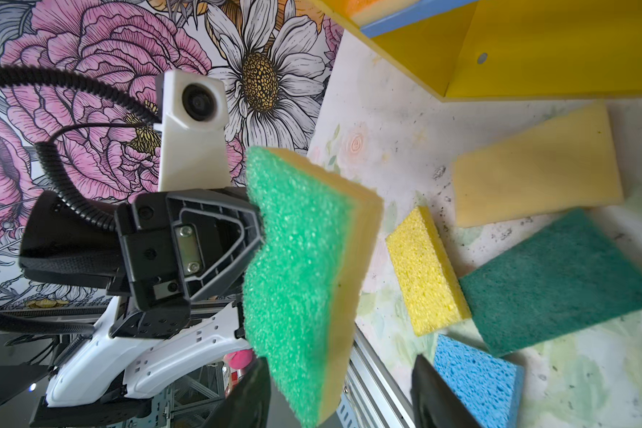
Q: Should the hand be moved left or right to match up with the green sponge near (563, 283)?
A: right
Q: Is the yellow sponge near (435, 301) less than 50 cm from where the fingers end? Yes or no?
A: yes
Q: Along the approach vector, what's the offset from the TCP to the green sponge near (563, 283)? Roughly is fine.
A: 8 cm
